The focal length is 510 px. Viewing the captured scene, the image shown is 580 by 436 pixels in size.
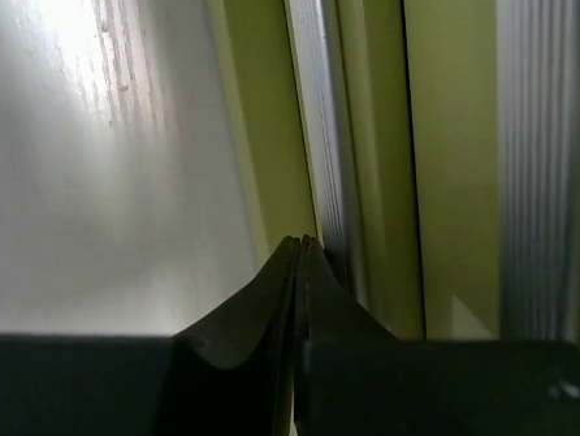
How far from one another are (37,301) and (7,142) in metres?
0.05

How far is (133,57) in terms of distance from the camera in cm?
16.1

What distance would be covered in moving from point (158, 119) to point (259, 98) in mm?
37

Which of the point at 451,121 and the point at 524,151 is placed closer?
the point at 524,151

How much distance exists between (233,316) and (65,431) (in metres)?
0.06

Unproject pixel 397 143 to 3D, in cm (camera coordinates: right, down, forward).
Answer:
(2.4, -1.6, 11.1)

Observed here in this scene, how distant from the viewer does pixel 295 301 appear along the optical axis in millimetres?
98

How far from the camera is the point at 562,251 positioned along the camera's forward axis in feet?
0.20

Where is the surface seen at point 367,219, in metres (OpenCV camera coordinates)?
(0.019, 0.000, 0.122)

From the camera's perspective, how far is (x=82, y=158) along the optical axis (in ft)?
0.54

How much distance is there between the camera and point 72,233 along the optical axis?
0.17m

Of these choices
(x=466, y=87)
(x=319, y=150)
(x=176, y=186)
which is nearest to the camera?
(x=466, y=87)

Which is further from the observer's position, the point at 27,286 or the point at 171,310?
the point at 171,310

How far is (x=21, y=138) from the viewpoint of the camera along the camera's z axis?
155 mm

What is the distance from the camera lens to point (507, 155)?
0.216 feet

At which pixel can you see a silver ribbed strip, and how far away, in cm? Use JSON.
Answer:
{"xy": [311, 67], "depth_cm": 11.6}

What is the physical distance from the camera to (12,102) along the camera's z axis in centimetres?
15.1

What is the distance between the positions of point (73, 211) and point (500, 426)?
161mm
